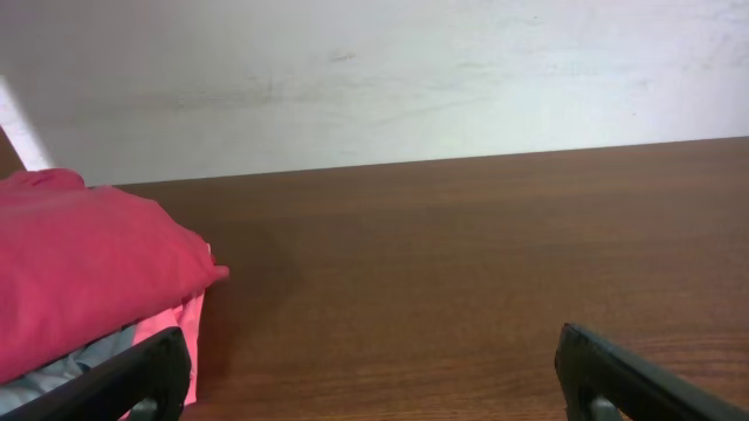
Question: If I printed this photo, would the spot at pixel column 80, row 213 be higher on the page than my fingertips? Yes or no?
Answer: yes

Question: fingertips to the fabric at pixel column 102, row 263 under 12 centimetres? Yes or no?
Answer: no

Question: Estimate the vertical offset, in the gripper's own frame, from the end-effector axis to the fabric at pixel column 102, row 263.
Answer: down by 6.2 centimetres

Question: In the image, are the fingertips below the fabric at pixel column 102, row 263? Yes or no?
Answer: yes

